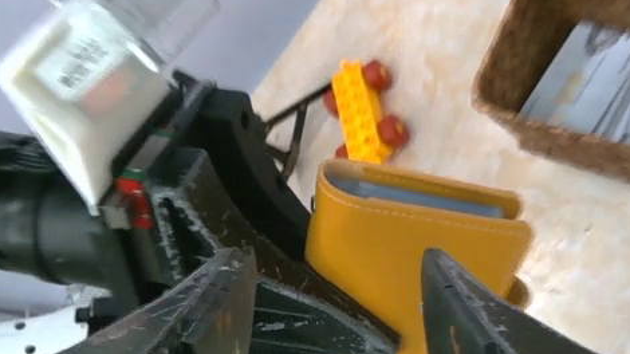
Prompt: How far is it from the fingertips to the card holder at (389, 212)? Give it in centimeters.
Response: About 5.1cm.

